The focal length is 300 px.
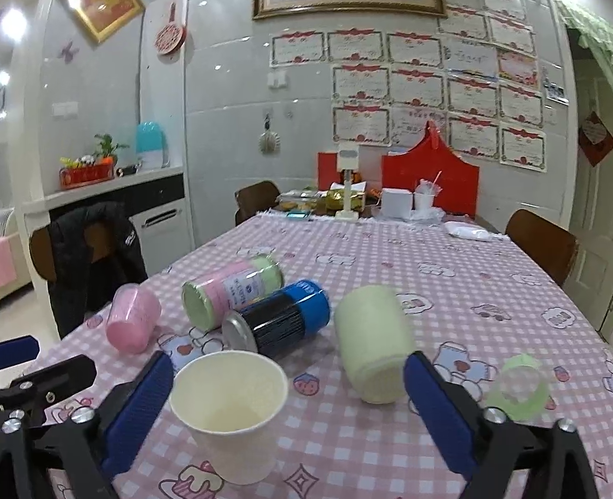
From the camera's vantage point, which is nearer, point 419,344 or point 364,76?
point 419,344

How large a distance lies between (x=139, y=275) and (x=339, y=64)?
1.27m

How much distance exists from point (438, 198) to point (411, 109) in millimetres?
442

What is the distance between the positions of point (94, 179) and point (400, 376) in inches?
52.62

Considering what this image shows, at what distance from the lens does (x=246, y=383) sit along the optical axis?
0.19 m

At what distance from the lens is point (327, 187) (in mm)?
1246

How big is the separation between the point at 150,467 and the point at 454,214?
47.19 inches

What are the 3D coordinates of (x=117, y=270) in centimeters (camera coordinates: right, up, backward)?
(-72.7, -6.8, -97.6)

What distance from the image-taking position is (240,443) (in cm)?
13.2

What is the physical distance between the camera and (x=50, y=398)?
0.08 meters

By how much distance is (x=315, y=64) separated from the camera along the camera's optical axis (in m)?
1.22

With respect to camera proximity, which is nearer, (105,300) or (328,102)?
(105,300)

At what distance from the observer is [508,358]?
287mm

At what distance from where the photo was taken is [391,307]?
0.901ft

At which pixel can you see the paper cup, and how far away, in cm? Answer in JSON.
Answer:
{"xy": [229, 401], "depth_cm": 19.1}

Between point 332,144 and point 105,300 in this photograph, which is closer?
point 105,300

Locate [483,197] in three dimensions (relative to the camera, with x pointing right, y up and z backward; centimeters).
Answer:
(84.3, 26.1, -121.3)

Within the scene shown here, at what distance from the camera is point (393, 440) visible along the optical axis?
0.20m
